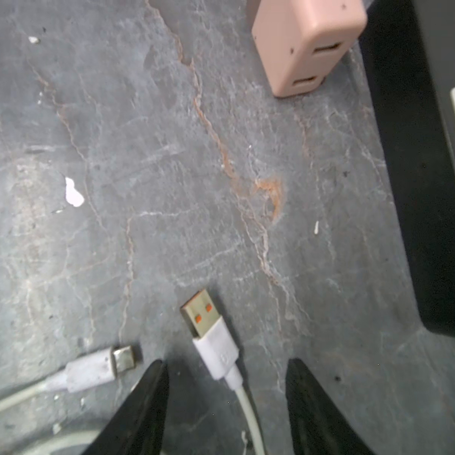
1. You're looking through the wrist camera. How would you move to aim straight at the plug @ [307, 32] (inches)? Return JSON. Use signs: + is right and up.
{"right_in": 1.1, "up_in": 4.1}
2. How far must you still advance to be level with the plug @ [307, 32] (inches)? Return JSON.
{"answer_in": 1.8}
